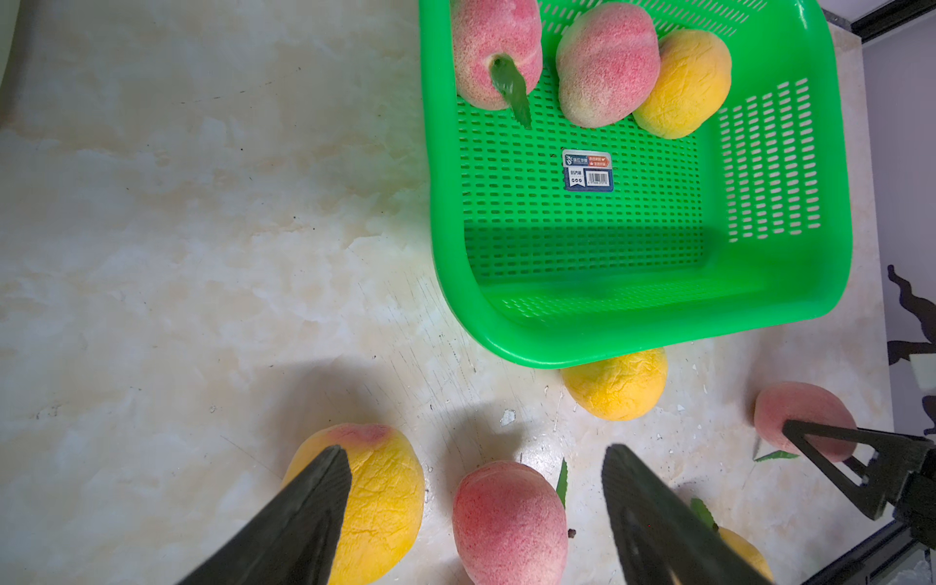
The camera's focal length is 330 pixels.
Figure out whether the green basket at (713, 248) lies left or right of the hand. Answer: right
Is the gripper going to be short of the pink peach at (609, 49) even after moving 13 centimetres in the direction it points? (Y/N) Answer: Y
In this wrist-cam shot, is the label on the left or the right side of the fingers? Answer: right
Range to the label? Round it. Write numbers in words. Answer: twenty-nine centimetres
Determine the lateral and vertical displacement of the end effector required to align it with the pink peach at (609, 49) in the tool frame. Round it. Write numbers in words. Answer: ten centimetres right, twelve centimetres up
Tool tip moves 40 centimetres along its heading. Still short of the green basket afterwards? (Y/N) Answer: N
In the gripper frame, what's the up/down move from the current aim to the label? Round it. Write numbers in words. Answer: four centimetres up
